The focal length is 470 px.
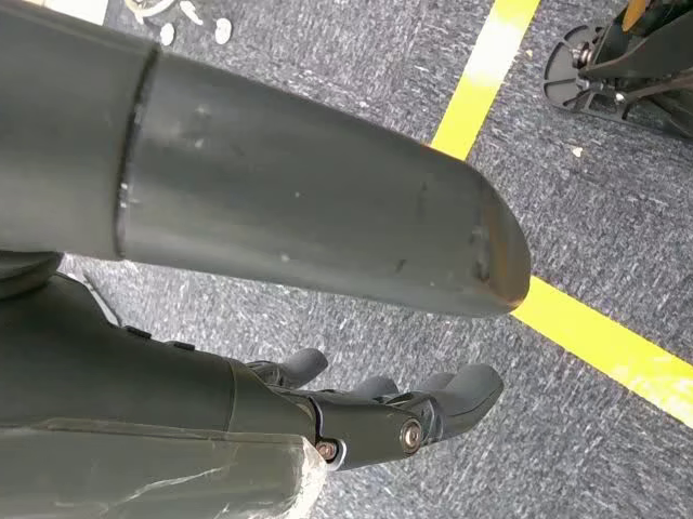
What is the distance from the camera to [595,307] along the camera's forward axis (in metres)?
0.595

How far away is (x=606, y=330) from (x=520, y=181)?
23.3 cm

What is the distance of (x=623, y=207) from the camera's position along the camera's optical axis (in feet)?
1.855

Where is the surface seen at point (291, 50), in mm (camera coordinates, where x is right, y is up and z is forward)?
(-102, 397, 893)

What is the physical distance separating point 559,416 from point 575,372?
0.071 m

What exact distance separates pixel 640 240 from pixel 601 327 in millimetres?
122

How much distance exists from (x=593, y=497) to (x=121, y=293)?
1.238 metres

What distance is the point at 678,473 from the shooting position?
0.549 metres

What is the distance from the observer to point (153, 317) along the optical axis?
1.258m

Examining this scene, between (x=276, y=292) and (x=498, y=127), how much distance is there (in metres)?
0.537

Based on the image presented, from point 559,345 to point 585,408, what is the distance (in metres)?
0.091

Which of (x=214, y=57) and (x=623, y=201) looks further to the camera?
(x=214, y=57)

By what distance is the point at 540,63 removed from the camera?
2.024 ft

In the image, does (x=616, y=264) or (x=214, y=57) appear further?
(x=214, y=57)

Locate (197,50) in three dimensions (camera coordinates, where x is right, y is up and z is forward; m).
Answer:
(-0.330, 0.467, 1.062)

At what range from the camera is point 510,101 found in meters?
0.646

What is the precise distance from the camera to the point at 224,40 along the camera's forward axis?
3.301 feet

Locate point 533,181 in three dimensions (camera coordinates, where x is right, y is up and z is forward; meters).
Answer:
(0.260, 0.109, 0.634)

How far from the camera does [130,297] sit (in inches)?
52.01

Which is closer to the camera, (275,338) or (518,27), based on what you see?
(518,27)

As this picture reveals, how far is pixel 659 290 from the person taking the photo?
54.6 centimetres
